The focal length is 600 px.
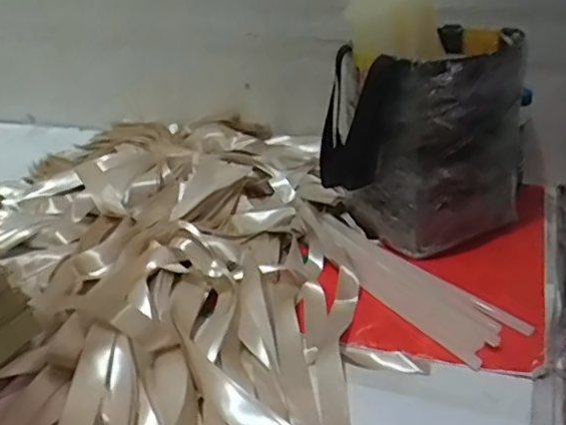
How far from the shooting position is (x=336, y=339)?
59.7 centimetres

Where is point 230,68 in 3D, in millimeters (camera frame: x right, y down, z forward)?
(-93, -256, 1077)

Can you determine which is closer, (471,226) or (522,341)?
(522,341)

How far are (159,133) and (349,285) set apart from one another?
0.483 metres

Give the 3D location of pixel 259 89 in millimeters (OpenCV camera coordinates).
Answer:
(-39, -210, 1035)

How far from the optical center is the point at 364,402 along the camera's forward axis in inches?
21.18

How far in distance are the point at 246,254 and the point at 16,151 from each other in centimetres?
63.3

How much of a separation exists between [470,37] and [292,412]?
0.536 meters

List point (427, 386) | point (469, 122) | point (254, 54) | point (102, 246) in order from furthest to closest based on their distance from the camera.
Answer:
point (254, 54), point (102, 246), point (469, 122), point (427, 386)

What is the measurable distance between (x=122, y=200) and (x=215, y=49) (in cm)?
39.5

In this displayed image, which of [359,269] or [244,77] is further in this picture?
[244,77]

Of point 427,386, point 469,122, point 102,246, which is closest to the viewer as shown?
point 427,386

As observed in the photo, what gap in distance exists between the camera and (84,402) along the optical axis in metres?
0.502

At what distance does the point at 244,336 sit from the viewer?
1.957ft

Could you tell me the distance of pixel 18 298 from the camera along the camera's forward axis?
0.563 metres

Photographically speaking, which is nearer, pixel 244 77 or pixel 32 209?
pixel 32 209

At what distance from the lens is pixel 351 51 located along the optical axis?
0.721 metres

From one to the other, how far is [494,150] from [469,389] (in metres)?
0.288

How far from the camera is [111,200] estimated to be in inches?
32.36

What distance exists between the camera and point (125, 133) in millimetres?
1057

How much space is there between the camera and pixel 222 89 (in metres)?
1.118

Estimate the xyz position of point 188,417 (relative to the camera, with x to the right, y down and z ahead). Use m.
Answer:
(-0.080, 0.174, 0.513)

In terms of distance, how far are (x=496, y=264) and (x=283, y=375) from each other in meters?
0.300
